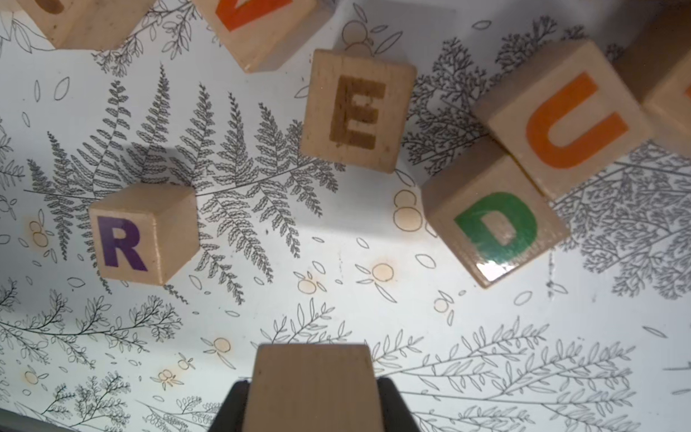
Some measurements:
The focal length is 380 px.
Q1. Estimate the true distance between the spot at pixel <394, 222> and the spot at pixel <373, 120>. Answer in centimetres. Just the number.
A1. 5.2

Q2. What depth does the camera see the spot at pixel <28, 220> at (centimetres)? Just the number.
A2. 17.6

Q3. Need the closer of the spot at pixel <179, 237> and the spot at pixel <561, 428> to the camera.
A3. spot at pixel <179, 237>

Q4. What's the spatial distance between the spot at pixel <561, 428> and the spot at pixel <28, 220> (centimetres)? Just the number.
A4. 26.4

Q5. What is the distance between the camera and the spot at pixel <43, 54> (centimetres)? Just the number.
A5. 14.4

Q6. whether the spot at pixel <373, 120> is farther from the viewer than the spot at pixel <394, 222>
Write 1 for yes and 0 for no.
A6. 0

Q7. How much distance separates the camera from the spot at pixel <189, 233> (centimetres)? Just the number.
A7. 15.6

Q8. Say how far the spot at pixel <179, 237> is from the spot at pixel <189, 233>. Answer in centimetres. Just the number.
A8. 0.7

